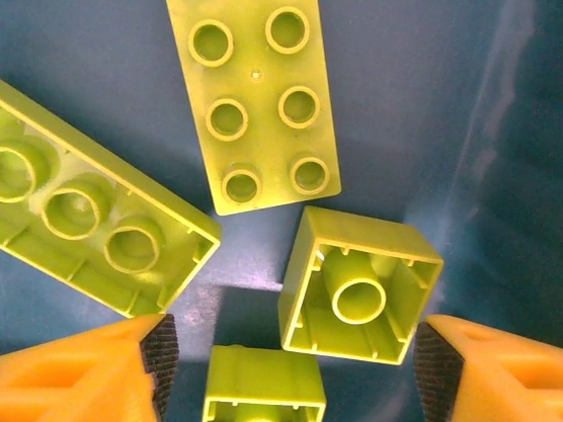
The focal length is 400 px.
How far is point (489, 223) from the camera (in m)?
0.10
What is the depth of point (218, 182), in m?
0.09
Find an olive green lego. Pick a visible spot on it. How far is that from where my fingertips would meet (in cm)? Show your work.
Where the fingertips would meet: pixel (295, 332), depth ≈ 9.4 cm
Olive green lego: pixel (60, 203), depth ≈ 9.4 cm
Ahead = object depth − fingertip depth = 9.4 − 9.4 = 0.0 cm
Right of the fingertips ≈ -5.6 cm
Down from the fingertips ≈ -3.0 cm
Distance = √(ahead² + right² + down²) = √(0.0² + (-5.6)² + (-3.0)²) = 6.4 cm
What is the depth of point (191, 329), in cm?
11.9
